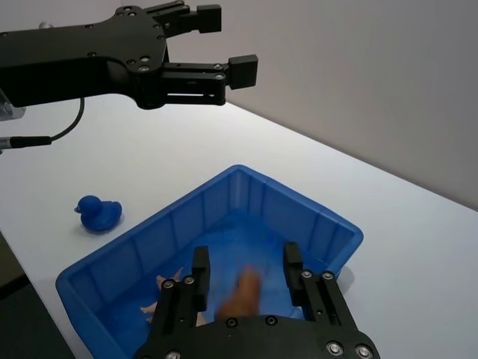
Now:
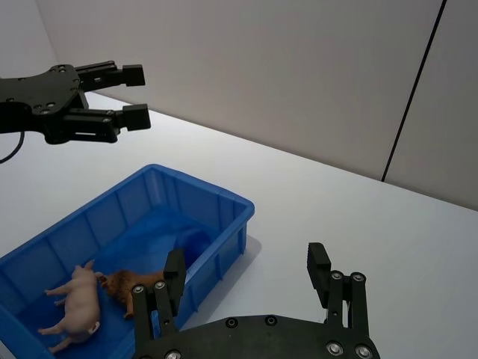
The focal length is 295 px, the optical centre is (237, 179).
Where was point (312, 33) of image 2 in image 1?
[442, 35]
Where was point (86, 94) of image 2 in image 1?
hidden
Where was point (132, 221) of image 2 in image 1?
[210, 224]
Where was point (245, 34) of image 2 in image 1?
[351, 29]
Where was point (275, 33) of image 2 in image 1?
[392, 31]
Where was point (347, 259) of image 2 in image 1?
[459, 310]
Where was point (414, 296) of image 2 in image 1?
out of view
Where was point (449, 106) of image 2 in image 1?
out of view
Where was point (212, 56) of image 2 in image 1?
[304, 50]
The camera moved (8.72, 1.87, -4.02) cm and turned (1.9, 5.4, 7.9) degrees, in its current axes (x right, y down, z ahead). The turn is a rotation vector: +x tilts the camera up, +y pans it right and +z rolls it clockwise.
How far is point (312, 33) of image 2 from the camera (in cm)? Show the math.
Same point in image 1: (442, 35)
Lens distortion: small
Without the rotation = (442, 35) rotated by (-1.9, -5.4, -7.9) degrees = (381, 31)
Disparity in x = 381 - 312 = 69 px
Pixels from centre = 381 - 237 = 144 px
Depth = (focal length × move right - pixels from centre × move ahead) / disparity = (295 × 8.72 - 144 × (-4.02)) / 69 = (2572.4 - (-578.88)) / 69 = 3151.28 / 69 = 45.7 cm
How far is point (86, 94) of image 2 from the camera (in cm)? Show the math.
Same point in image 1: hidden, so can't triangulate
Depth ≈ 83.5 cm
